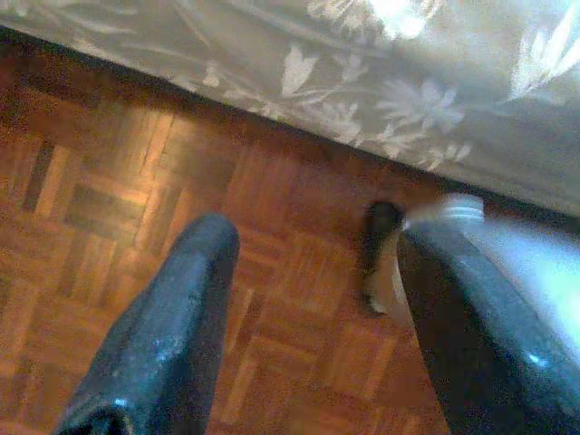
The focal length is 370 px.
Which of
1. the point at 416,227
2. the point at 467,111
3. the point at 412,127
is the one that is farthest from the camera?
the point at 412,127

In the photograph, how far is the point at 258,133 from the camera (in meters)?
0.64

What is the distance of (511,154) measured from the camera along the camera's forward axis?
30.2 centimetres

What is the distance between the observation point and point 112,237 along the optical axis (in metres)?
0.67

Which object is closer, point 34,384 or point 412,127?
point 412,127

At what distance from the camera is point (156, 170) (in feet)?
2.14

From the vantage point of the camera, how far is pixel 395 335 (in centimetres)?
69.1

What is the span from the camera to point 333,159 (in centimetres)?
65.0

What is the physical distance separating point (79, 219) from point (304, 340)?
1.561 feet

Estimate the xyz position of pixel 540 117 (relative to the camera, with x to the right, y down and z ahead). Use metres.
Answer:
(0.171, -0.070, 0.247)

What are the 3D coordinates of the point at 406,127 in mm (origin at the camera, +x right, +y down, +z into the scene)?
(102, -81, 323)

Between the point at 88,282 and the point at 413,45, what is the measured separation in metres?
0.68

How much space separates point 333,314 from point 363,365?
0.12m

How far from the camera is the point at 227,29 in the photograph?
268mm

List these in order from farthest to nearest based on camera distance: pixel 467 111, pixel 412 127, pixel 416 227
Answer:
pixel 412 127 → pixel 467 111 → pixel 416 227

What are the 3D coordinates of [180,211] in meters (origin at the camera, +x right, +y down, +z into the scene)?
(-0.203, -0.012, 0.662)

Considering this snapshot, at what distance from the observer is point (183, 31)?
0.29 metres

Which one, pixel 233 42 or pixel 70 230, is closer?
pixel 233 42

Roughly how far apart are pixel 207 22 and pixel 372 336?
1.981ft

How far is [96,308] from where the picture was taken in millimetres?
682

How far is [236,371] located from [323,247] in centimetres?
29.3

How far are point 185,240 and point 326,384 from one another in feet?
2.31

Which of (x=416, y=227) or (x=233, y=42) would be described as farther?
(x=233, y=42)
